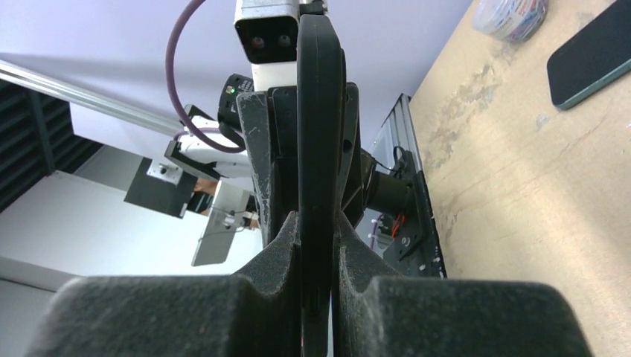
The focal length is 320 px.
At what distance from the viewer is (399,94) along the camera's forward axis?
717mm

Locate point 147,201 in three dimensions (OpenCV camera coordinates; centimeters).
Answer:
(-66.8, 6.9, 123.3)

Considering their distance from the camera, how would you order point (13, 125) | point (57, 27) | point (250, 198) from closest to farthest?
point (57, 27) → point (250, 198) → point (13, 125)

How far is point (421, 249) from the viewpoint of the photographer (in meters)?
0.440

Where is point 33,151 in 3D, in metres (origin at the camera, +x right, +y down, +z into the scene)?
(-2.415, -0.273, 2.677)

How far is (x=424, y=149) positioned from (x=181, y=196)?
3.379 feet

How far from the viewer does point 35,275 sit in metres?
2.539

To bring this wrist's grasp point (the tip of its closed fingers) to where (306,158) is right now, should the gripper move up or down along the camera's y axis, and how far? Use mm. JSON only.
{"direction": "up", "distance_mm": 23}

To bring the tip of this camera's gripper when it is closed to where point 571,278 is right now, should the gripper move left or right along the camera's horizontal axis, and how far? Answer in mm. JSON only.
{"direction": "right", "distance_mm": 186}

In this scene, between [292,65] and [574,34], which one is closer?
[292,65]

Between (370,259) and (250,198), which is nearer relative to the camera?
(370,259)

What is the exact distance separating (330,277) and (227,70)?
72.5cm

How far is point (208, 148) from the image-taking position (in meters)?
0.473

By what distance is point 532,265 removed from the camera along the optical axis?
0.888ft

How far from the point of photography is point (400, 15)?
1.955 feet

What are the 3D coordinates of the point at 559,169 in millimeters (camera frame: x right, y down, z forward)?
(205, -12, 275)

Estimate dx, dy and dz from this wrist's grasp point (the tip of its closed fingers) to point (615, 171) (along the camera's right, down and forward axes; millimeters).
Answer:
(213, -24, 80)

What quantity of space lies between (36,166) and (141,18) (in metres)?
2.998

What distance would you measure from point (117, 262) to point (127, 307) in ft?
10.422

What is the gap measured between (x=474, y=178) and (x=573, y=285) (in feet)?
0.562

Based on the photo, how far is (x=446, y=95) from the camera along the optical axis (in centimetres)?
52.5

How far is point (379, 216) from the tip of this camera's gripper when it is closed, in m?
0.469

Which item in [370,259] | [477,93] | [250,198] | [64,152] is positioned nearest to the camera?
[370,259]

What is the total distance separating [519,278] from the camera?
27.9 centimetres

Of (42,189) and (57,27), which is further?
(42,189)

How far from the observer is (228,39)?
2.166 feet

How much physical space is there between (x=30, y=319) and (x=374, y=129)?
3107 millimetres
